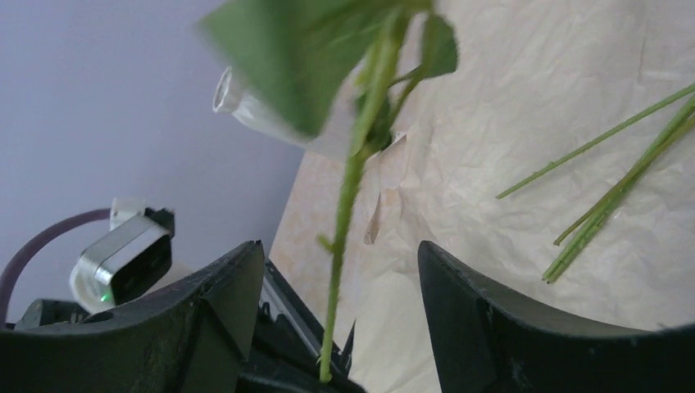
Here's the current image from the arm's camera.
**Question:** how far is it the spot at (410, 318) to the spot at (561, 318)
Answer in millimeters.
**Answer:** roughly 332 mm

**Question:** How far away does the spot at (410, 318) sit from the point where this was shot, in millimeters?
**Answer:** roughly 387 mm

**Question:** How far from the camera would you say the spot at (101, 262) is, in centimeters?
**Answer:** roughly 18.3 cm

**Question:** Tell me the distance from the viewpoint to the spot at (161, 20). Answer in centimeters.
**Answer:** roughly 63.5 cm

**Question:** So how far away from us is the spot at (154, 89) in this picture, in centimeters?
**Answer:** roughly 66.0 cm

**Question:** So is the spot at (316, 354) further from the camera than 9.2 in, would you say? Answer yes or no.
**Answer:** yes

